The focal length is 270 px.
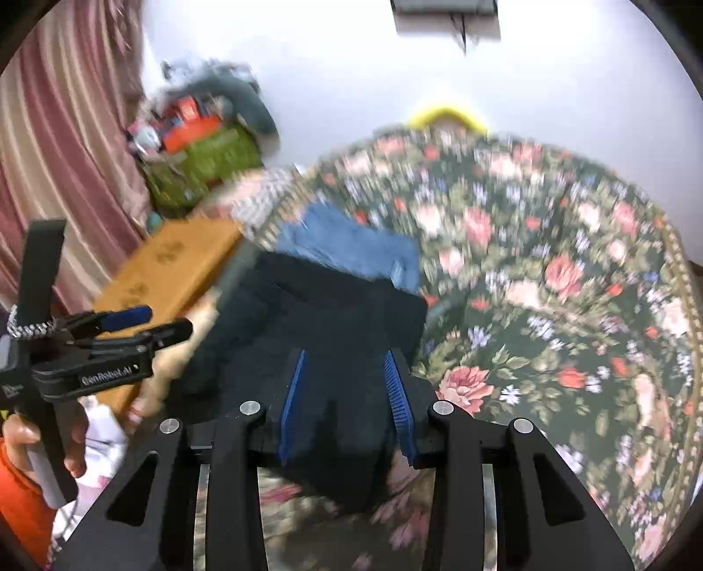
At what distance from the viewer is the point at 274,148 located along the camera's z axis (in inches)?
53.27

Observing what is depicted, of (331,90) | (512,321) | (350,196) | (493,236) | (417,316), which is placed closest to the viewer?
(512,321)

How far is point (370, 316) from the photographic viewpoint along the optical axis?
248 millimetres

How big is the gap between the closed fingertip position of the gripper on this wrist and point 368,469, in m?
0.08

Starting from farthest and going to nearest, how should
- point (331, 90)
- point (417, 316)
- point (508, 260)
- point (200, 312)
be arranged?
point (331, 90)
point (200, 312)
point (508, 260)
point (417, 316)

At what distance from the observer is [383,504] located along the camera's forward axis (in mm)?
125

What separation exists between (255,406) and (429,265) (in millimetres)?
312

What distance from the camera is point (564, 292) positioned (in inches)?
9.13

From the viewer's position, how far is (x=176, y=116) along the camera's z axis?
103.0 centimetres

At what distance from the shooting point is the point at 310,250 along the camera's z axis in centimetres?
33.7

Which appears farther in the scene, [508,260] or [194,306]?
[194,306]

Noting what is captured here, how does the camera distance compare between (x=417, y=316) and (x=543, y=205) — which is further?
(x=543, y=205)

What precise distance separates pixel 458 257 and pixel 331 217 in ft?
0.59

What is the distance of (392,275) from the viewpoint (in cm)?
32.8

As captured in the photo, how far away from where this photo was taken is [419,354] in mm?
256

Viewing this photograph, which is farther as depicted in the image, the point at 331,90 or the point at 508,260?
the point at 331,90

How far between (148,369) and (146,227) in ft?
4.90

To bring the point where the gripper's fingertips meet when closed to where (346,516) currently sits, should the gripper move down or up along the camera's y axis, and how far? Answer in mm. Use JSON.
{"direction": "down", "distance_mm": 103}

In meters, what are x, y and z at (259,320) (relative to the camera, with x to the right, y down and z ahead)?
(-0.084, 0.029, 0.266)

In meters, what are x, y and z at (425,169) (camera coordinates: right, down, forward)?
(0.135, -0.201, 0.400)

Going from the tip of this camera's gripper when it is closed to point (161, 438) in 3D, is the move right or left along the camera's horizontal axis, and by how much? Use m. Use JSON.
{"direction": "left", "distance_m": 0.054}

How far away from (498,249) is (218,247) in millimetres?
499

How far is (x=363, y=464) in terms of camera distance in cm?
14.8

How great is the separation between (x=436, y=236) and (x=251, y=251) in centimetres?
27.7

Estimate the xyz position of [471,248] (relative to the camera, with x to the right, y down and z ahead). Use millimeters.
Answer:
(174, -58, 338)

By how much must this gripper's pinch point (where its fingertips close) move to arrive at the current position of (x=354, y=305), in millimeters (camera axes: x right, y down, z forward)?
(10, -23, 131)

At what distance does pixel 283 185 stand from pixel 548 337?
0.70 m
